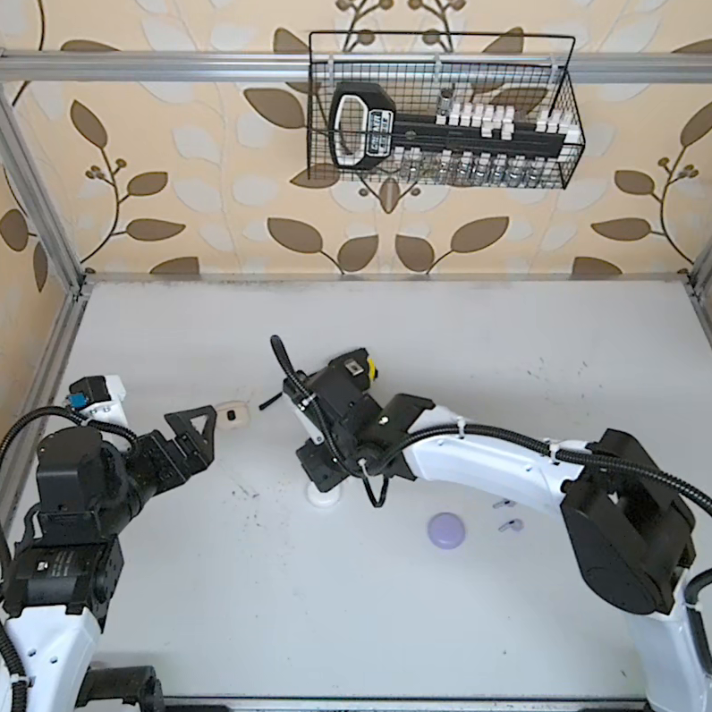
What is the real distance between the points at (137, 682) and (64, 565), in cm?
20.0
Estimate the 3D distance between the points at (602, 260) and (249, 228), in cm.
66.0
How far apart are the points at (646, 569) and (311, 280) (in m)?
0.83
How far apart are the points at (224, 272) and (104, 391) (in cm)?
58.7
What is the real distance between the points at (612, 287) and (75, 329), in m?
0.98
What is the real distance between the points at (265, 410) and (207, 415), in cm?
29.2
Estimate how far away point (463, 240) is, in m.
1.19
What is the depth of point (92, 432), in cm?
60.0
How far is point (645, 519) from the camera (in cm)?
54.6
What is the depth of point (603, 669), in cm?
80.7
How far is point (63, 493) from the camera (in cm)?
56.5
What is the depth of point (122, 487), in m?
0.61
